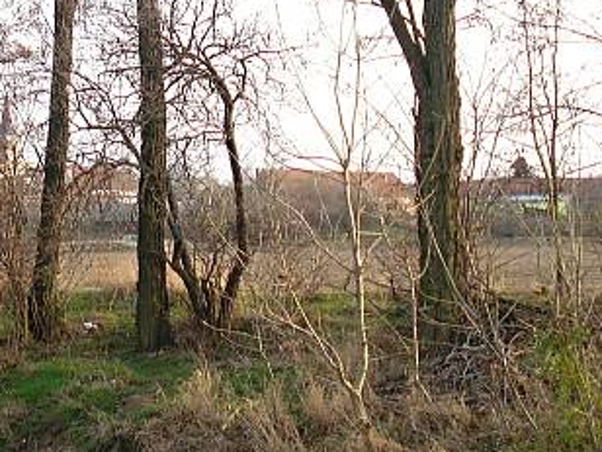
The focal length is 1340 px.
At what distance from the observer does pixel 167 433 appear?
12637mm

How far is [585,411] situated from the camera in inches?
381

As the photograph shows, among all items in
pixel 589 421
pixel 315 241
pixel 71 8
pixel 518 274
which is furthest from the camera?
pixel 71 8

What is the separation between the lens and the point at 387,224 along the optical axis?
1231 cm

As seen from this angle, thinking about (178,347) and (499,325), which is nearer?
(499,325)

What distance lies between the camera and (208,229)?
645 inches

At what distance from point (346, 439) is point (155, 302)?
5.98 meters

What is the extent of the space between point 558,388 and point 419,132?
137 inches

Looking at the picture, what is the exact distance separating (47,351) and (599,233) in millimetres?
7554

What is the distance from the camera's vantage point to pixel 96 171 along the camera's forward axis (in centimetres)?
1626

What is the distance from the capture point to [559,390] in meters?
9.94

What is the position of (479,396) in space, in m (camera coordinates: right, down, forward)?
(1.50, 1.43, 11.43)

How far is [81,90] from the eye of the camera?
15.9 meters

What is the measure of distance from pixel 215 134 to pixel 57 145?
2004 mm

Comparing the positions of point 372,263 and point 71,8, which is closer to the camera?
point 372,263

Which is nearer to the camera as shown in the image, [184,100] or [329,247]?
[329,247]

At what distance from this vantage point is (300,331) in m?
12.3

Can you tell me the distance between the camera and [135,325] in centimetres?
1721

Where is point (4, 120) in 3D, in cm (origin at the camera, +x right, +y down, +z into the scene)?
(-361, -129, 1607)

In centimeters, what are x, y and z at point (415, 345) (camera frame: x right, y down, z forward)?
(95, 100, 1136)

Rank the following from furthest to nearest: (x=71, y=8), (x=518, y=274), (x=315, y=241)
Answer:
(x=71, y=8), (x=518, y=274), (x=315, y=241)

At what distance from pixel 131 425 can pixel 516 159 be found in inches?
178

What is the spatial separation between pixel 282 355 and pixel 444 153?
284cm
